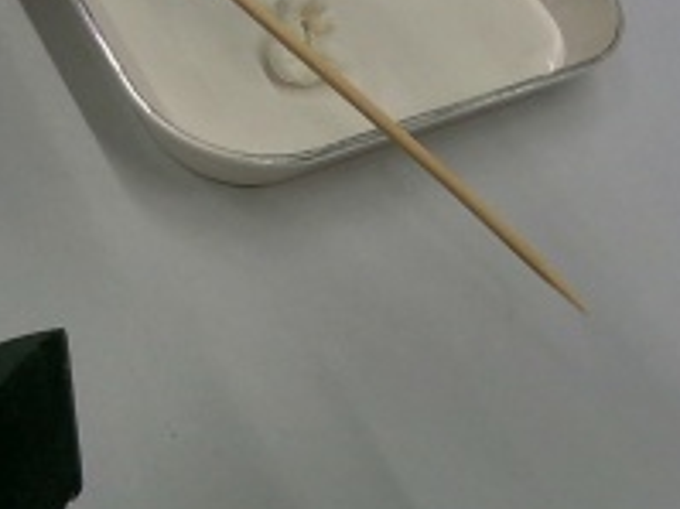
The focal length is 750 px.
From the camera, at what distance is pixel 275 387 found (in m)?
0.15

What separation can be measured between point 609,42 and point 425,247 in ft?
0.28

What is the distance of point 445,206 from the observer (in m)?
0.19

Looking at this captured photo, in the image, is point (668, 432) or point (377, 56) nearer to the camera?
point (668, 432)

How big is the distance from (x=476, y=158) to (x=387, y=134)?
0.129 ft

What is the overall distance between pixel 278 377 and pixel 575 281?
83mm

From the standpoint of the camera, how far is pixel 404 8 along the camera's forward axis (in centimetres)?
21.7

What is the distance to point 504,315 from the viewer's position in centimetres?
17.6

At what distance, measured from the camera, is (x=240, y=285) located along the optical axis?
0.16 metres

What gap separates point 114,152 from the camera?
168mm

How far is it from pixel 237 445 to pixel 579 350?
0.09 metres

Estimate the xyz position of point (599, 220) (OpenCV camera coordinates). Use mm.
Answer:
(70, -9, 202)

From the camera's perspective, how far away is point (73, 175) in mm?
162

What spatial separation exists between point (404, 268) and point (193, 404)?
0.197 ft

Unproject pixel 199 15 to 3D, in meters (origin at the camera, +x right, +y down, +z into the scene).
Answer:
(-0.036, -0.061, 0.193)

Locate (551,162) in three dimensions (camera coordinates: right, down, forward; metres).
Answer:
(0.059, -0.025, 0.208)

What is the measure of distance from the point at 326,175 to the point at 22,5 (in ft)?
0.28

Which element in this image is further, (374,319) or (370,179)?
(370,179)

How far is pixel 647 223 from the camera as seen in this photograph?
20.6 cm

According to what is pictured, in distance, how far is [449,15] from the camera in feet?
0.73

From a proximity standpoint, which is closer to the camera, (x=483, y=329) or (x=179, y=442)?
(x=179, y=442)

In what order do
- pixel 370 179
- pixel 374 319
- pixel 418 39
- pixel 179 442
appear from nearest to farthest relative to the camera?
pixel 179 442 < pixel 374 319 < pixel 370 179 < pixel 418 39

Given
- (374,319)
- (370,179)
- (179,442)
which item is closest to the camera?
(179,442)
